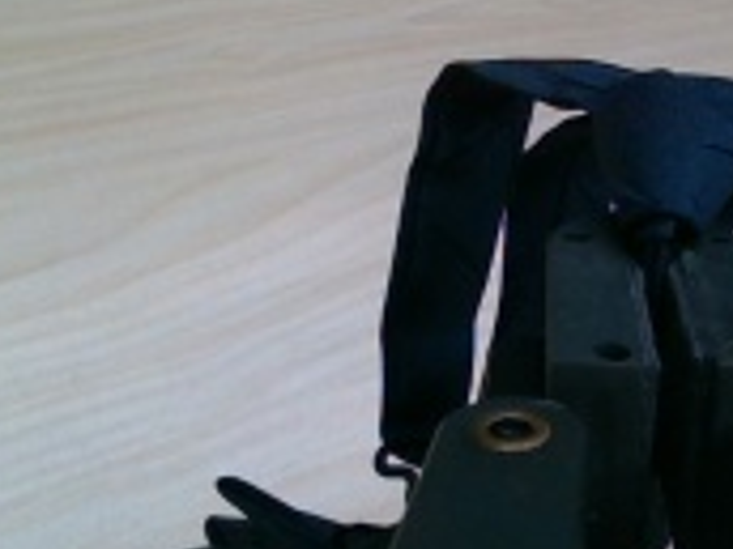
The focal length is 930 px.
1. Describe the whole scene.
A pale surface with a faint wood-grain pattern fills most of the view. On the right are dark blue bands of material looped around dark, blocky parts, with a rounded tab holding a brass-coloured ring in front. A dark forked piece pokes in at the bottom.
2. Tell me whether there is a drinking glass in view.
No, there isn't one.
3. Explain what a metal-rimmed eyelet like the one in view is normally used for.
It reinforces a hole so that a cord, hook or fastener can pass through without tearing the material.
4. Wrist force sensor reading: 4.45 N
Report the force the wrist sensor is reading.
The wrist force sensor is reading 4.45 N.
5. Is the spot at (611, 470) nearer to the camera than the point located at (675, 142), or the other way round?
the spot at (611, 470)
